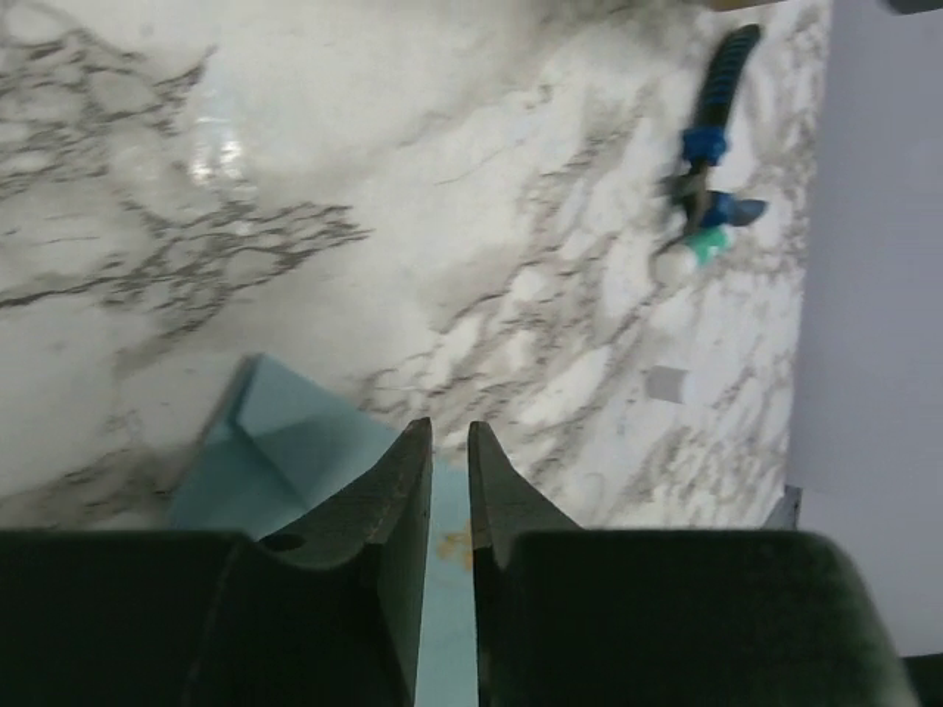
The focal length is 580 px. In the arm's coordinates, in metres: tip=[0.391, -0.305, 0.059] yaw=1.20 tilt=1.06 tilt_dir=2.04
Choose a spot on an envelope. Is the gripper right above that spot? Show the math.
Envelope: pixel (286, 442)
Where the gripper would land: (354, 409)
Error right in the picture ≈ -0.024 m
Error up in the picture ≈ -0.005 m
Picture right, in the arm's axes = (cos(yaw), sin(yaw)) = (cos(1.20), sin(1.20)) = (0.362, 0.932)
Picture up, in the arm's axes = (-sin(yaw), cos(yaw)) = (-0.932, 0.362)
Move = error right × picture right + error up × picture up = -0.024 × (0.362, 0.932) + (-0.005) × (-0.932, 0.362) = (-0.004, -0.024) m
New position = tip + move = (0.391, -0.305) + (-0.004, -0.024) = (0.387, -0.329) m
Length of the move = √((-0.004)² + (-0.024)²) = 0.024 m
Lined up (within 0.02 m)? 0.024 ≥ 0.02, so no
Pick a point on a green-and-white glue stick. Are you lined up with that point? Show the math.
Green-and-white glue stick: pixel (705, 243)
Where the gripper would land: (354, 409)
Error right in the picture ≈ 0.228 m
Error up in the picture ≈ 0.054 m
Picture right, in the arm's axes = (cos(yaw), sin(yaw)) = (cos(1.20), sin(1.20)) = (0.362, 0.932)
Picture up, in the arm's axes = (-sin(yaw), cos(yaw)) = (-0.932, 0.362)
Move = error right × picture right + error up × picture up = 0.228 × (0.362, 0.932) + 0.054 × (-0.932, 0.362) = (0.032, 0.232) m
New position = tip + move = (0.391, -0.305) + (0.032, 0.232) = (0.423, -0.073) m
Length of the move = √(0.032² + 0.232²) = 0.234 m
Lined up (within 0.02 m)? 0.234 ≥ 0.02, so no
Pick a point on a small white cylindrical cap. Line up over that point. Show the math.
Small white cylindrical cap: pixel (669, 383)
Where the gripper would land: (354, 409)
Error right in the picture ≈ 0.211 m
Error up in the picture ≈ -0.024 m, after correcting for the viewing angle (in raw pixels, the point is above the landing spot)
Picture right, in the arm's axes = (cos(yaw), sin(yaw)) = (cos(1.20), sin(1.20)) = (0.362, 0.932)
Picture up, in the arm's axes = (-sin(yaw), cos(yaw)) = (-0.932, 0.362)
Move = error right × picture right + error up × picture up = 0.211 × (0.362, 0.932) + (-0.024) × (-0.932, 0.362) = (0.099, 0.188) m
New position = tip + move = (0.391, -0.305) + (0.099, 0.188) = (0.490, -0.117) m
Length of the move = √(0.099² + 0.188²) = 0.212 m
Lined up already (within 0.02 m)? 0.212 ≥ 0.02, so no
